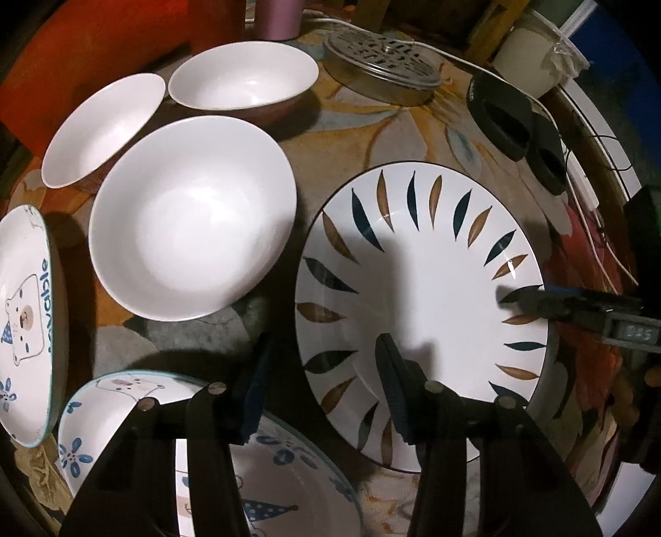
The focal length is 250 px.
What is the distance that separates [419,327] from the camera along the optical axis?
158 millimetres

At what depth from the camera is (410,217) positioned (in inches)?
6.79

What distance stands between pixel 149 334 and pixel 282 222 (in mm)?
109

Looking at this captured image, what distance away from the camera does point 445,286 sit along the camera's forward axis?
0.17 meters

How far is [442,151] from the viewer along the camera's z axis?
0.22 m

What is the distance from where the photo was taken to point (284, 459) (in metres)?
0.11

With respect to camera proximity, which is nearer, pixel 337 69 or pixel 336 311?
pixel 336 311

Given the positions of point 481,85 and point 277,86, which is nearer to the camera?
point 277,86

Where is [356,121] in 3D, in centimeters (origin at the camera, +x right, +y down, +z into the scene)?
(2.4, -14.0, 20.1)

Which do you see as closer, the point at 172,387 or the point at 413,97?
the point at 172,387

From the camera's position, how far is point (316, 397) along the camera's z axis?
11.0 centimetres

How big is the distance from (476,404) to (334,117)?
230 mm

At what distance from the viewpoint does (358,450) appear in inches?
4.11

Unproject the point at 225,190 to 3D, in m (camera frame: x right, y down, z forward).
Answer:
(-0.063, -0.052, 0.140)

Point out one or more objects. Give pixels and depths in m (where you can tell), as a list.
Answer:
- plate [29,322]
- purple cup [277,16]
- small bowl [115,396]
- metal lidded tin [380,70]: 0.185 m

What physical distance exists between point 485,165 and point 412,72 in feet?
0.43

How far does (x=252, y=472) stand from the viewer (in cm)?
11.0

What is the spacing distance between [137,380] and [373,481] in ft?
0.52
